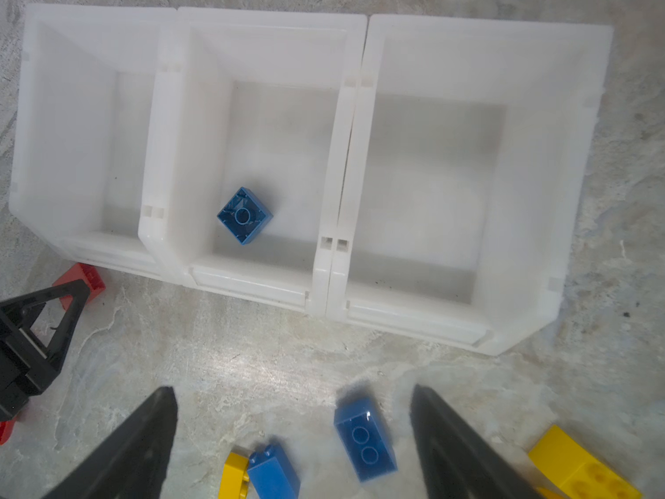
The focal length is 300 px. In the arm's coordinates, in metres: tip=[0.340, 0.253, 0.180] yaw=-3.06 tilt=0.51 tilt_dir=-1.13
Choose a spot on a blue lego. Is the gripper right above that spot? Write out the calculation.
Blue lego: at (243, 214)
Where the gripper would land: (325, 311)
Error right in the picture ≈ -0.069 m
Error up in the picture ≈ 0.068 m
Picture right, in the arm's axes = (cos(yaw), sin(yaw)) = (cos(-3.06), sin(-3.06)) = (-0.997, -0.082)
Picture up, in the arm's axes = (-sin(yaw), cos(yaw)) = (0.082, -0.997)
Move = error right × picture right + error up × picture up = -0.069 × (-0.997, -0.082) + 0.068 × (0.082, -0.997) = (0.074, -0.062) m
Goal = tip + move = (0.340, 0.253) + (0.074, -0.062) = (0.414, 0.191) m
Distance to move = √(0.074² + (-0.062)²) = 0.097 m
Lined up (within 0.02 m)? 0.097 ≥ 0.02, so no
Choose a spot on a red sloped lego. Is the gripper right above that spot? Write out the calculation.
Red sloped lego: at (82, 271)
Where the gripper would land: (325, 311)
Error right in the picture ≈ -0.237 m
Error up in the picture ≈ 0.019 m
Picture right, in the arm's axes = (cos(yaw), sin(yaw)) = (cos(-3.06), sin(-3.06)) = (-0.997, -0.082)
Picture up, in the arm's axes = (-sin(yaw), cos(yaw)) = (0.082, -0.997)
Move = error right × picture right + error up × picture up = -0.237 × (-0.997, -0.082) + 0.019 × (0.082, -0.997) = (0.238, 0.000) m
Goal = tip + move = (0.340, 0.253) + (0.238, 0.000) = (0.578, 0.253) m
Distance to move = √(0.238² + 0.000²) = 0.238 m
Lined up (within 0.02 m)? 0.238 ≥ 0.02, so no
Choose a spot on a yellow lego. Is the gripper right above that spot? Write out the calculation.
Yellow lego: at (576, 472)
Where the gripper would land: (325, 311)
Error right in the picture ≈ 0.173 m
Error up in the picture ≈ -0.104 m
Picture right, in the arm's axes = (cos(yaw), sin(yaw)) = (cos(-3.06), sin(-3.06)) = (-0.997, -0.082)
Picture up, in the arm's axes = (-sin(yaw), cos(yaw)) = (0.082, -0.997)
Move = error right × picture right + error up × picture up = 0.173 × (-0.997, -0.082) + (-0.104) × (0.082, -0.997) = (-0.181, 0.090) m
Goal = tip + move = (0.340, 0.253) + (-0.181, 0.090) = (0.159, 0.343) m
Distance to move = √((-0.181)² + 0.090²) = 0.202 m
Lined up (within 0.02 m)? 0.202 ≥ 0.02, so no
